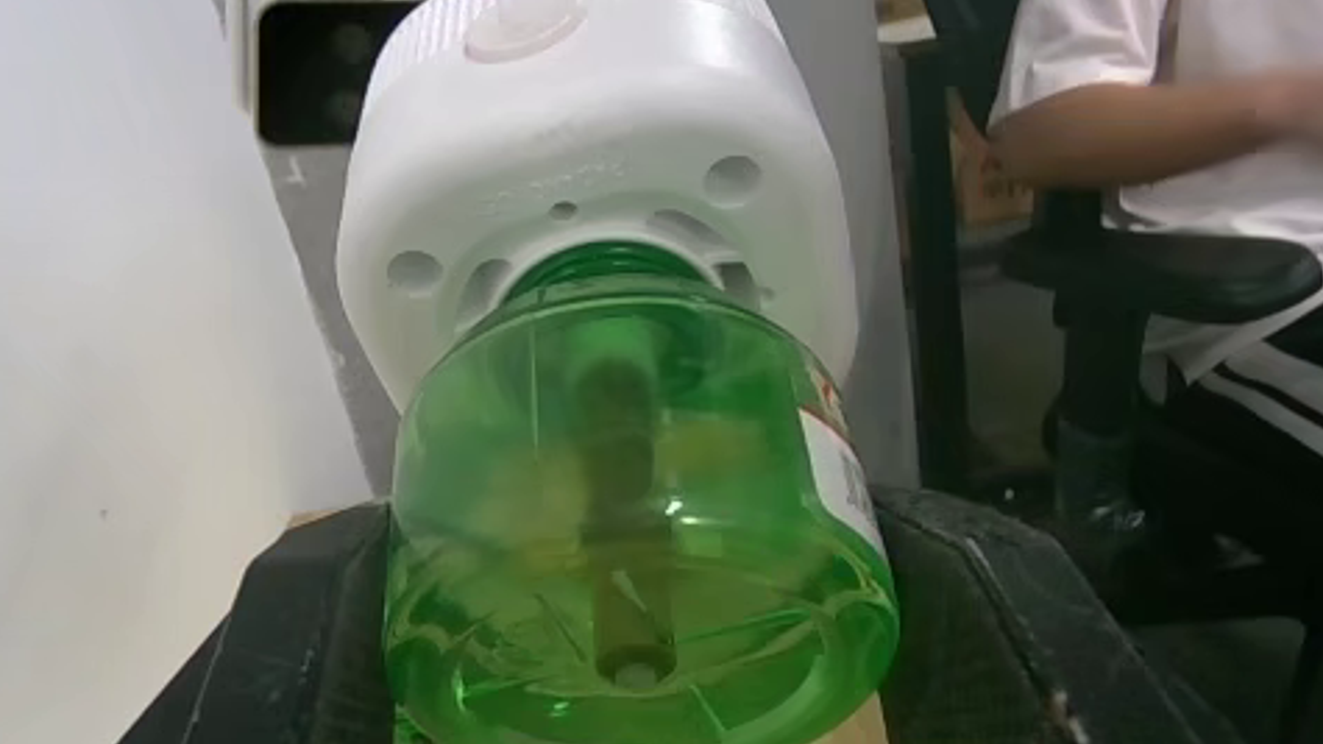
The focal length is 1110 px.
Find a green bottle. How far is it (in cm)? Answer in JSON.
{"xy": [639, 575], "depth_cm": 8.1}
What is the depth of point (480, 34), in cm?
11.4
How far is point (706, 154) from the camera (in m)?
0.106
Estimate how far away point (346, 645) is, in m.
0.077
